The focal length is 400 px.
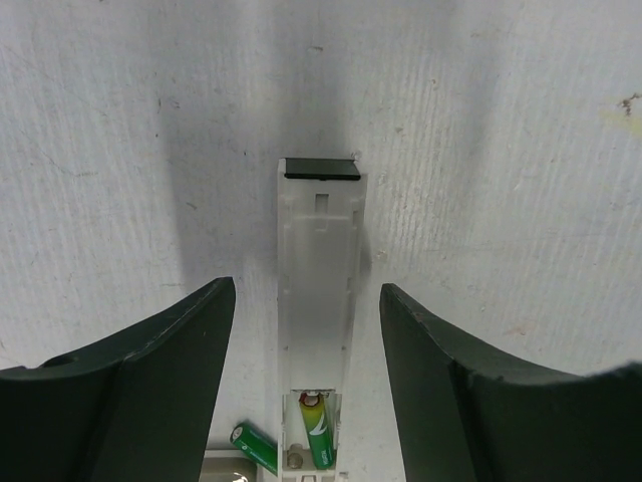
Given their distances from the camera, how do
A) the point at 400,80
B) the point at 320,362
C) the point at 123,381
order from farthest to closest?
1. the point at 320,362
2. the point at 400,80
3. the point at 123,381

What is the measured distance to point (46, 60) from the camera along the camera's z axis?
0.127 m

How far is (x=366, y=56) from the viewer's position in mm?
132

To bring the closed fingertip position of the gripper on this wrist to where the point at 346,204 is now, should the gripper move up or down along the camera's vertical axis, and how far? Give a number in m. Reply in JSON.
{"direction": "up", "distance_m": 0.031}

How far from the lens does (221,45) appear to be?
5.06 inches

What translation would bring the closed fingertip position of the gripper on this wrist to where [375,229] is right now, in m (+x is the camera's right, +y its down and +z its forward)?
(0.028, -0.024, 0.009)

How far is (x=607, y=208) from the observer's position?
0.160 m

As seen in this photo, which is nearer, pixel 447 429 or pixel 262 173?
pixel 447 429

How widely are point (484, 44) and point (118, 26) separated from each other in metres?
0.120

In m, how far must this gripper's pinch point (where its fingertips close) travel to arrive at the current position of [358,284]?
0.028

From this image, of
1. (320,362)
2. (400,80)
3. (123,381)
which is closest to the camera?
(123,381)

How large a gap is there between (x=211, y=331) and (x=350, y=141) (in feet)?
0.267

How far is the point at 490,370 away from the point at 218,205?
11.2cm

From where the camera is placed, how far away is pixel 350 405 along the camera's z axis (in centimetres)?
19.6

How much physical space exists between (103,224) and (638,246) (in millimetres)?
222

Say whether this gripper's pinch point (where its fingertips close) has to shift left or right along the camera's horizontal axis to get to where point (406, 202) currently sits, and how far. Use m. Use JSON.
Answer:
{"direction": "right", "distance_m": 0.039}

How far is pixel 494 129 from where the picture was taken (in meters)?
0.145

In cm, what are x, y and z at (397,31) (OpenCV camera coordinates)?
(2.6, -7.1, 13.0)

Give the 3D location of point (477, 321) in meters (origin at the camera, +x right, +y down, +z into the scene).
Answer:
(0.073, 0.035, 0.179)

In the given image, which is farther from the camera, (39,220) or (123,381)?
(39,220)

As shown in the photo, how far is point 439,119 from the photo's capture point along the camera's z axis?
0.142 meters

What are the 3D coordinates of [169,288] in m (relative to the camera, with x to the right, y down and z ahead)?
(-0.062, 0.018, 0.163)

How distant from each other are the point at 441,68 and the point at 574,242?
94mm

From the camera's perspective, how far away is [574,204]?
159 millimetres

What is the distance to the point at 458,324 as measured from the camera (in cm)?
18.0

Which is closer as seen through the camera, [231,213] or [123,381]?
[123,381]

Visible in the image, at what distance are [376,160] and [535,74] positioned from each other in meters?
0.063
